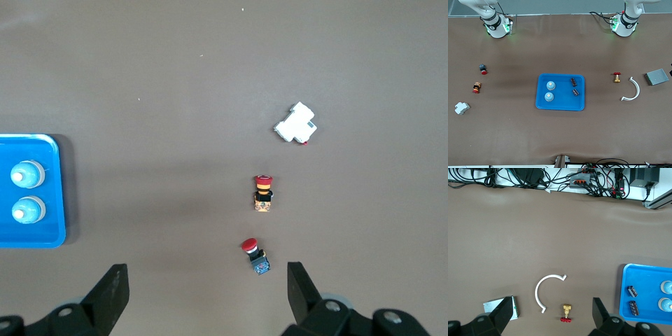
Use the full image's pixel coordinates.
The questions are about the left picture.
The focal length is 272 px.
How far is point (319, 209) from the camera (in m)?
0.627
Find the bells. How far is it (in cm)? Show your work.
Pixel: (27, 174)
Opposite edges: (27, 161), (27, 188)
Size in the image = 188 - 161 = 27 px
Real size ≈ 6.2 cm
Distance from the camera = focal length * real size / size in the image = 272 * 6.2 / 27 = 62.5 cm
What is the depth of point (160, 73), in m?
0.592
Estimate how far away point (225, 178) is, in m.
0.622
